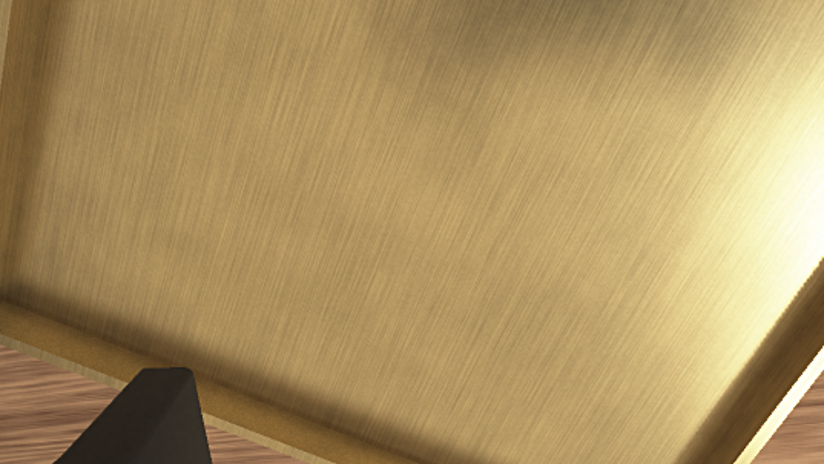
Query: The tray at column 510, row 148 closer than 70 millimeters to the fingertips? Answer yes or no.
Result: No.
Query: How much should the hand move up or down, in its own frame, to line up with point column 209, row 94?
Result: Up 25 millimeters.
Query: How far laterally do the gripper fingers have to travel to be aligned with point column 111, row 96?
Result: Left 116 millimeters.
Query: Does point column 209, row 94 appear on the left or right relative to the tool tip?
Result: Left.
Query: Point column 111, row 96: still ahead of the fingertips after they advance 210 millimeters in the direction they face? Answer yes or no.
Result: No.
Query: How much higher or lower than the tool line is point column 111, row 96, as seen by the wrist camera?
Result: Up 24 millimeters.
